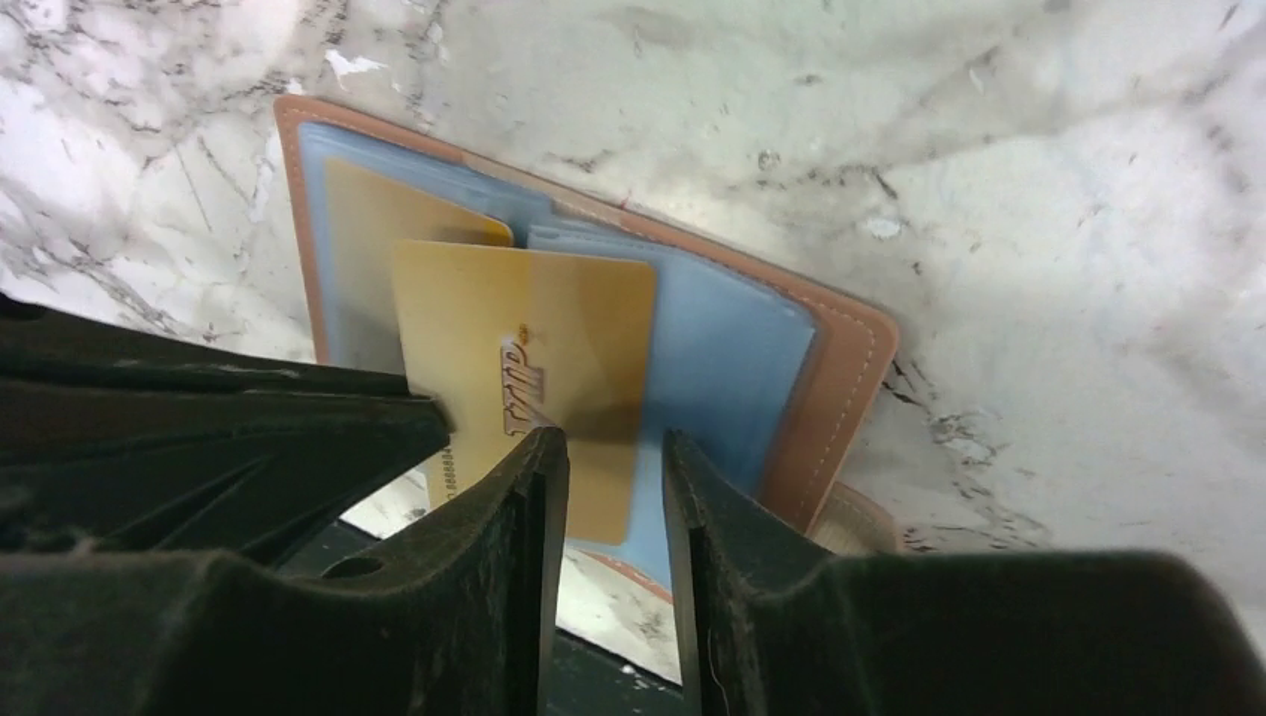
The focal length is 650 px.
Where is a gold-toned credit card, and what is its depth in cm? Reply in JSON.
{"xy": [524, 321], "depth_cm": 13.9}
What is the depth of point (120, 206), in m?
0.25
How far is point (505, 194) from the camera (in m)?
0.14
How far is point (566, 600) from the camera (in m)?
0.21
